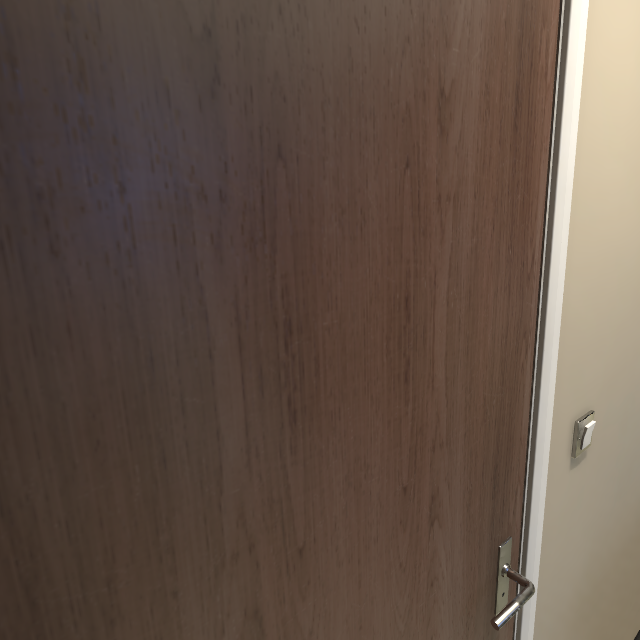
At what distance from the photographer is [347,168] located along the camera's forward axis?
43.5cm

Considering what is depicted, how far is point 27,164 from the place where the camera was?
0.274 metres

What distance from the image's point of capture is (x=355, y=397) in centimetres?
49.2

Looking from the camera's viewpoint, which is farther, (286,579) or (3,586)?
(286,579)

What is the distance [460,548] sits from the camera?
695 millimetres

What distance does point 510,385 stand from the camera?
718 mm

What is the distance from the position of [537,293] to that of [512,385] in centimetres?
16.2

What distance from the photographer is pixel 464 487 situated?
2.212ft

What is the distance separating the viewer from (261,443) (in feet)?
1.377

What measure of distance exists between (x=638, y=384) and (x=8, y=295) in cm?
139.7

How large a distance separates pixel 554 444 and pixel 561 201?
481 millimetres

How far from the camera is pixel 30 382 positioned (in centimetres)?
29.3

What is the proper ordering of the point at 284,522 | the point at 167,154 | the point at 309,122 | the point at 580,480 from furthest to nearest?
the point at 580,480 → the point at 284,522 → the point at 309,122 → the point at 167,154

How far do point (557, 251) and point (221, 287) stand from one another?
603 millimetres

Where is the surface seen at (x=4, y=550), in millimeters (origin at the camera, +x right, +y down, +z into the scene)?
(-219, 160, 298)

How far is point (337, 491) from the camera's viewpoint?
49.7cm

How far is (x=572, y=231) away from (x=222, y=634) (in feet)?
2.637

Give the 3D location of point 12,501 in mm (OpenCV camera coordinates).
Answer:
(-213, 126, 297)

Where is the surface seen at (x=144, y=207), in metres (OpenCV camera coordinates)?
(-0.132, -0.084, 0.321)

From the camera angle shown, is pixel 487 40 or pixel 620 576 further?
pixel 620 576

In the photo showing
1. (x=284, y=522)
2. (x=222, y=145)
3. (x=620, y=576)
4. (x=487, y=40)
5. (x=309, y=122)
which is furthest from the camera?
(x=620, y=576)

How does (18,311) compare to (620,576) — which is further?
(620,576)

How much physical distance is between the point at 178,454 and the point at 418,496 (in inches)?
14.64
